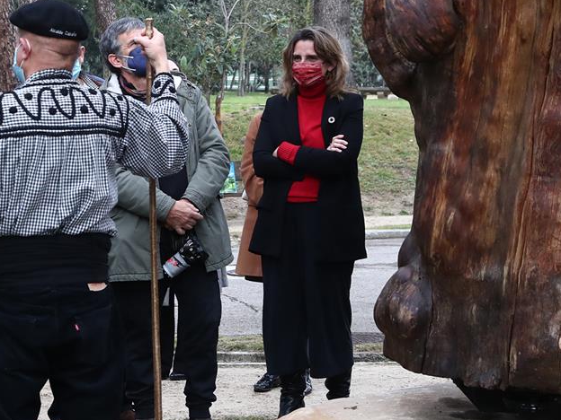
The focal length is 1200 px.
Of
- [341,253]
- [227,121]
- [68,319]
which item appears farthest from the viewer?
[227,121]

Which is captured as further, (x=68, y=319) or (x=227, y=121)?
(x=227, y=121)

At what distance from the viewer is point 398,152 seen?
21.4 meters

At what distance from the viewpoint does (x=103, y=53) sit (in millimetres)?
5552

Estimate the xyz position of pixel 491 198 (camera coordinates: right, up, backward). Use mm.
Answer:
(685, 35, -3982)

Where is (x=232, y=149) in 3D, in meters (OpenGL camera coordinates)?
(-0.82, 1.03, -20.39)

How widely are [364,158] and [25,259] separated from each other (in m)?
17.6

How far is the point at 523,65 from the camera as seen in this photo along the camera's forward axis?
393 cm

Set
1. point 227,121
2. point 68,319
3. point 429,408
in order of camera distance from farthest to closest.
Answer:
1. point 227,121
2. point 429,408
3. point 68,319

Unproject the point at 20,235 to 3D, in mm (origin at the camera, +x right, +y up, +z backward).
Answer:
(-808, -79, -3677)

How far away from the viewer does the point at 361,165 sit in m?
20.7

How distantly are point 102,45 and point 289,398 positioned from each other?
1.91m

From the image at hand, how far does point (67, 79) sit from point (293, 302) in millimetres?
2141

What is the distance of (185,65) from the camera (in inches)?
799

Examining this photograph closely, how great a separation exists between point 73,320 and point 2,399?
0.33 m

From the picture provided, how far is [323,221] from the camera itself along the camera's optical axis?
5.54 metres

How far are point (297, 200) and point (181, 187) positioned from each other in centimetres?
59

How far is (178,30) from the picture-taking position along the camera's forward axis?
3051cm

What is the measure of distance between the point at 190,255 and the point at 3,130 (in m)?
1.98

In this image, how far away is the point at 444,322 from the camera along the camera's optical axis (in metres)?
4.14

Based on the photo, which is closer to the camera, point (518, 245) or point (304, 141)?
point (518, 245)

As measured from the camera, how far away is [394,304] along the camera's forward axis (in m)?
4.30
